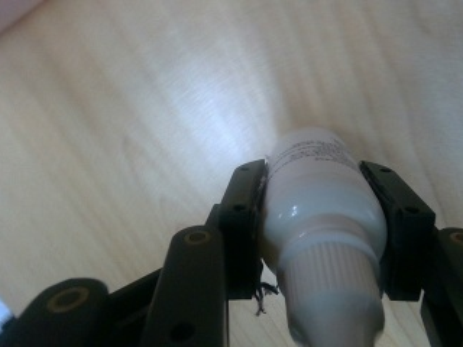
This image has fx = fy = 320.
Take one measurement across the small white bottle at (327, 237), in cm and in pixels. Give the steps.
Actual span ≈ 3.1 cm
Edge pixels: (259, 237), (385, 237)
Apparent span = 385 - 259 = 126 px
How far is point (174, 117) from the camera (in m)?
0.133
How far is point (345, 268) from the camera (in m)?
0.061
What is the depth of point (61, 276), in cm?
16.9
